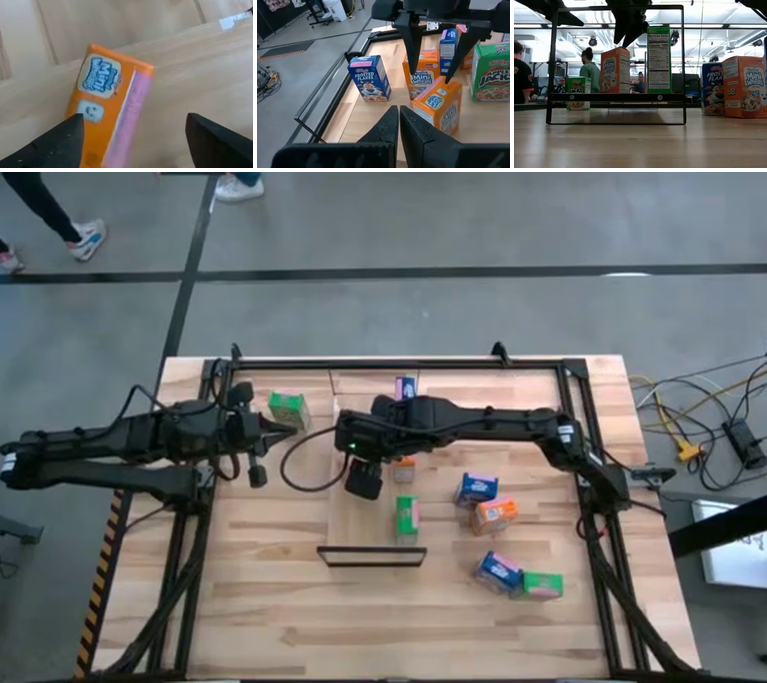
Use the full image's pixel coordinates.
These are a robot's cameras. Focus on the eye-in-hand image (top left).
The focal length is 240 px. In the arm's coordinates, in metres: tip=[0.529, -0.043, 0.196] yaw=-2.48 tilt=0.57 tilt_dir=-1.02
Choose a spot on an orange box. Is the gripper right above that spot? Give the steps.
Orange box: pixel (108, 110)
Spot straight below the gripper: (134, 128)
Gap right in the image ≈ -0.015 m
Gap up in the image ≈ 0.010 m
Image right, in the arm's axes = (cos(yaw), sin(yaw)) = (cos(-2.48), sin(-2.48)) = (-0.789, -0.614)
Image up, in the arm's axes = (-sin(yaw), cos(yaw)) = (0.614, -0.789)
Move = gap right · image right + gap up · image up = -0.015 · (-0.789, -0.614) + 0.010 · (0.614, -0.789) = (0.018, 0.001) m
New position = tip + move = (0.529, -0.043) + (0.018, 0.001) = (0.547, -0.042) m
Distance to move = √(0.018² + 0.001²) = 0.018 m
Lined up (within 0.02 m)? 0.018 < 0.02, so yes
